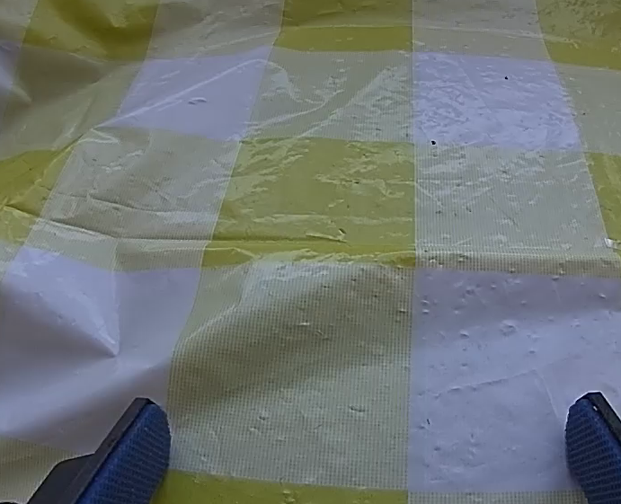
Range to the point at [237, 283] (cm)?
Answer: 14.2 cm
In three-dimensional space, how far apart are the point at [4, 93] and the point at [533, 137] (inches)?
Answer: 8.2 in
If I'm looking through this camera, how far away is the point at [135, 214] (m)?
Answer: 0.163 m
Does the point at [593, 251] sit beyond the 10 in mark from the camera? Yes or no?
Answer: No
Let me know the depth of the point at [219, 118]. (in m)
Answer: 0.188 m
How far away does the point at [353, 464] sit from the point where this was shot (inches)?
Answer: 4.5 in
